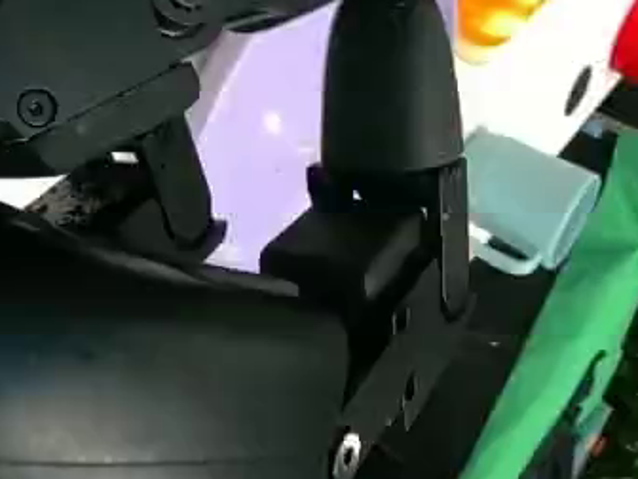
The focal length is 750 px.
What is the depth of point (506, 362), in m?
0.944
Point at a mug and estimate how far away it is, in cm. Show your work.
Position in the image: (530, 200)
Endpoints: (492, 265), (538, 153)
Size in the image = √((538 − 492)² + (265 − 153)²) = 121 px
True size ≈ 9.2 cm
Distance = focal length × true size / size in the image = 750 × 9.2 / 121 = 57.0 cm
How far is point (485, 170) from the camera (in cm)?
54.8
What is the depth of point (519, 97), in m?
0.621
